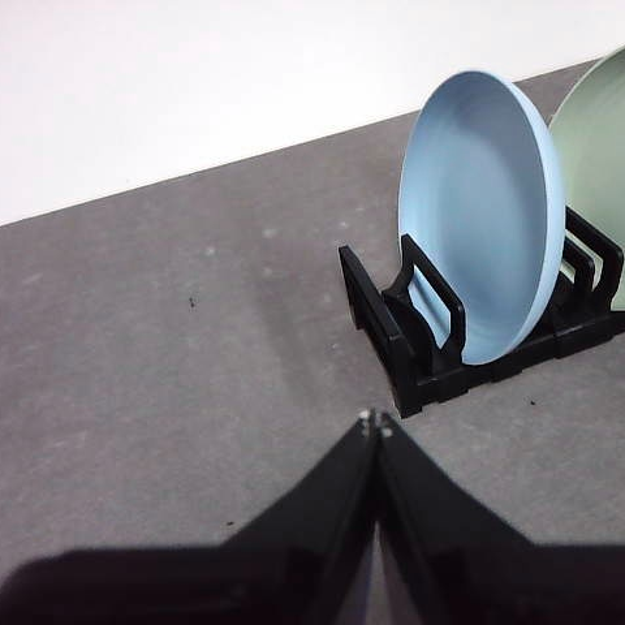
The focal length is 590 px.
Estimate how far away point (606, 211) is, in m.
0.464
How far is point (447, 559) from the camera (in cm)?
6.5
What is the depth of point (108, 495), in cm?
40.2
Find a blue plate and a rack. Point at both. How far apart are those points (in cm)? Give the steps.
Blue plate: at (483, 194), depth ≈ 41.1 cm
Rack: at (425, 371), depth ≈ 41.5 cm
Gap in the image plane ≈ 13.0 cm
Depth gap = 41.5 - 41.1 = 0.4 cm
Total distance = sqrt(gap in the image plane^2 + depth gap^2) = sqrt(13.0^2 + 0.4^2) = 13.0 cm
